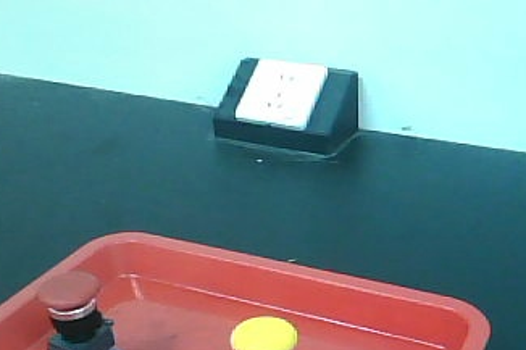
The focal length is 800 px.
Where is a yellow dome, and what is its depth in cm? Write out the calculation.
Location: (263, 339)
Endpoints: (231, 339), (297, 339)
Size in pixels = 297 - 231 = 66 px
True size ≈ 3.8 cm
Depth = focal length × true size / size in pixels = 800 × 3.8 / 66 = 46.1 cm
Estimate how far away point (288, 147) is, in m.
0.881
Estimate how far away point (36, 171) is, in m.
0.841
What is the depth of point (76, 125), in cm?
95.0
